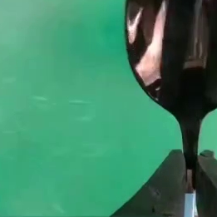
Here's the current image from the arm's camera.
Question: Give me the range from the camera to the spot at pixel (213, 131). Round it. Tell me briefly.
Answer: Depth: 19 cm.

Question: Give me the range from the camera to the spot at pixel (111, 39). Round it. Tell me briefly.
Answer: Depth: 16 cm.

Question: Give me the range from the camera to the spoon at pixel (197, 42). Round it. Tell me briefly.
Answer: Depth: 8 cm.

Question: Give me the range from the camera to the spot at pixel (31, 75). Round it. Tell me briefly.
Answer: Depth: 17 cm.

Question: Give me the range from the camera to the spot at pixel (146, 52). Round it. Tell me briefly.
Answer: Depth: 9 cm.

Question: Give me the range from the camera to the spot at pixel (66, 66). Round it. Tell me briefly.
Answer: Depth: 17 cm.

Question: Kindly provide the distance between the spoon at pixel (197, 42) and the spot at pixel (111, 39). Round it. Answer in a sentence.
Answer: My estimate is 8 cm.

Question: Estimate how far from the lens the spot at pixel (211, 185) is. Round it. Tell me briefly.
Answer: Estimated at 7 cm.

